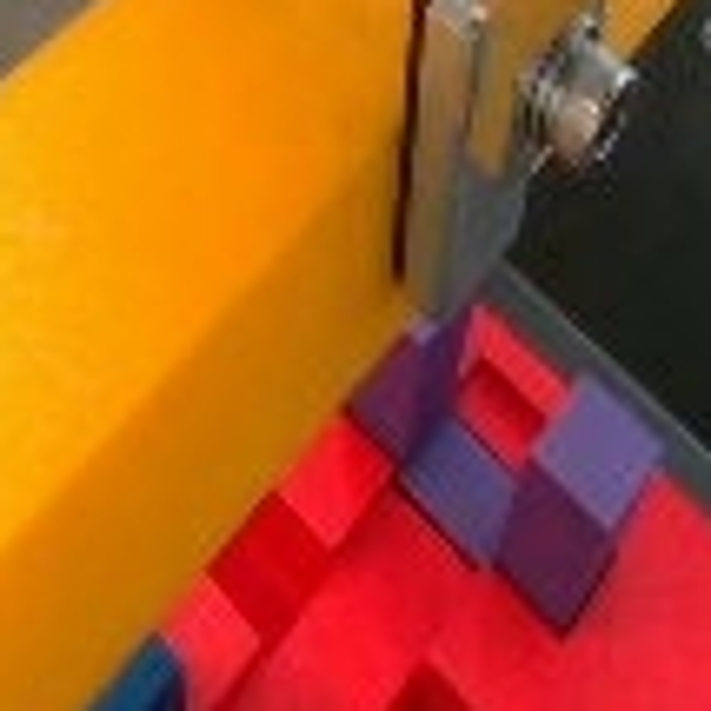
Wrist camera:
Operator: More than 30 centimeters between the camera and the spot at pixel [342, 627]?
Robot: Yes
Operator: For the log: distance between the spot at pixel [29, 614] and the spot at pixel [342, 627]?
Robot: 26.1 centimeters
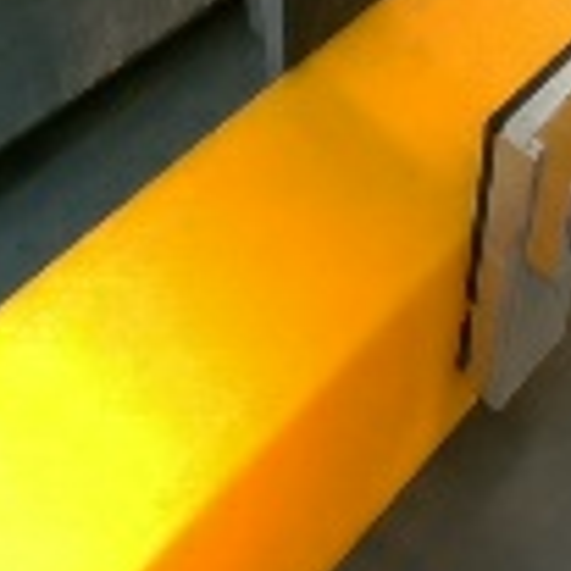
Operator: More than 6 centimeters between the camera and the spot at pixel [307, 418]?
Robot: Yes
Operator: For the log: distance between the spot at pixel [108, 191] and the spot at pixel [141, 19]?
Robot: 3.1 centimeters
